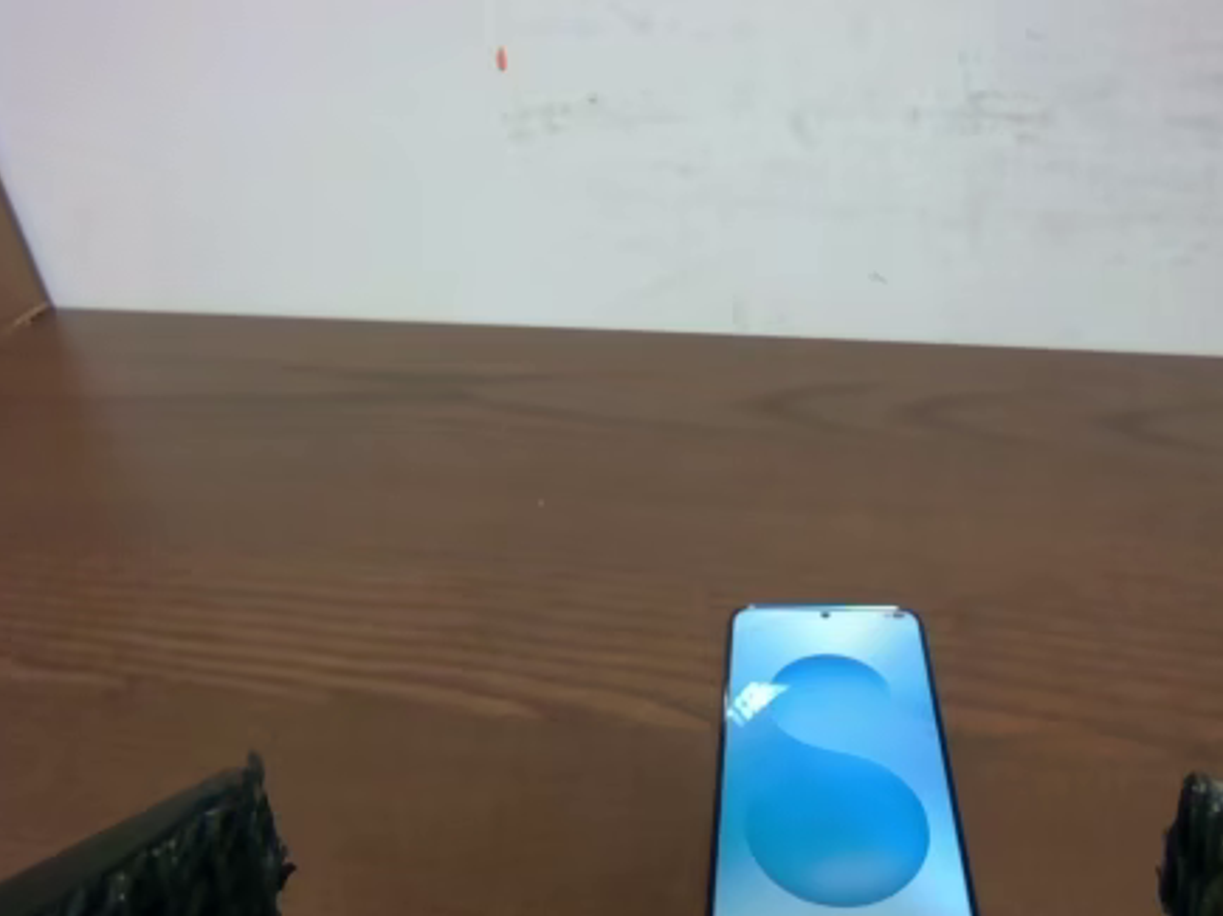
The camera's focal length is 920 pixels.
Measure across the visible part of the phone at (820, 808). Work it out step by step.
True size: about 7.4 cm
Opposite edges: (717, 808), (956, 808)
Size in the image = 956 - 717 = 239 px
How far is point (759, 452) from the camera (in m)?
0.48
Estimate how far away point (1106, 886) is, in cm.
26.8
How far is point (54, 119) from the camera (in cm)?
56.6
